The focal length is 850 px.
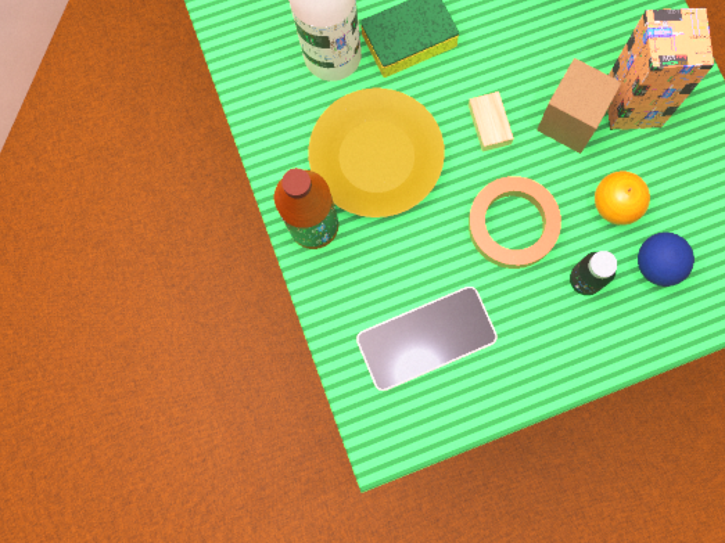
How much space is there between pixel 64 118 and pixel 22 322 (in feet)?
1.478

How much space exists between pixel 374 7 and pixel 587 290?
470 mm

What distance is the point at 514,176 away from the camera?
1.048m

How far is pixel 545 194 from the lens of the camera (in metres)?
1.042

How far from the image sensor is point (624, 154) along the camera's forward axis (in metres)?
1.072

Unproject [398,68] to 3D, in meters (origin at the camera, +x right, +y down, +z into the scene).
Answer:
(0.047, -0.265, 1.095)

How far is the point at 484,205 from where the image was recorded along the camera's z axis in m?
1.043

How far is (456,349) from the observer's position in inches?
40.39

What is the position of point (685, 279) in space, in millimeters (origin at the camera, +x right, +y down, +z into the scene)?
(390, 9, 999)

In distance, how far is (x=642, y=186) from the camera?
1.005m

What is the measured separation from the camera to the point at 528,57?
110.4 cm

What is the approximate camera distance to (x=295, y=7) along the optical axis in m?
0.941

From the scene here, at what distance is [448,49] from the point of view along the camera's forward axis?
1.105 meters

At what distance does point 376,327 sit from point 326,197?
7.44 inches

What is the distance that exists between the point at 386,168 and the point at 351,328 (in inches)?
8.27

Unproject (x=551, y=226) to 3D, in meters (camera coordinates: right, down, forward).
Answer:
(0.234, -0.056, 1.034)
